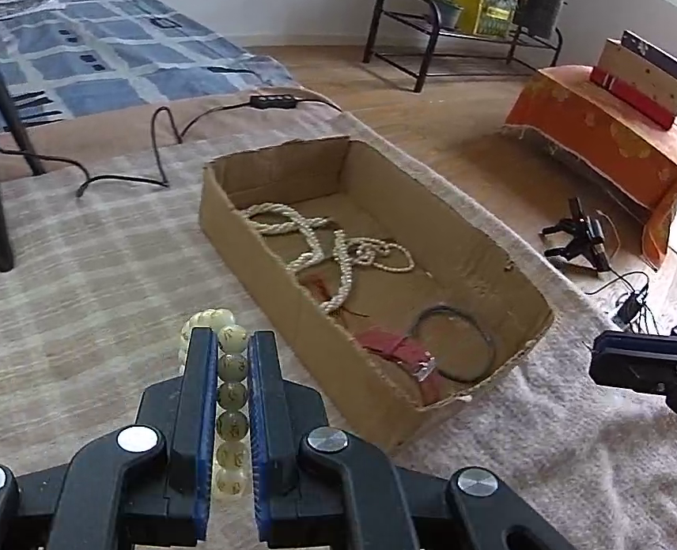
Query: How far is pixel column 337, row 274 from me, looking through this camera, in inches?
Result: 15.7 inches
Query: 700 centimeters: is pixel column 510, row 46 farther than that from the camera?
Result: no
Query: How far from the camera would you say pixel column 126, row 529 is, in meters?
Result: 0.063 meters
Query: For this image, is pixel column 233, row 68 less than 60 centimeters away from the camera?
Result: no
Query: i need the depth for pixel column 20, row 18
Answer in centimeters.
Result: 76.2 centimeters
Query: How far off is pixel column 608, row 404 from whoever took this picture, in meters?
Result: 0.371 meters
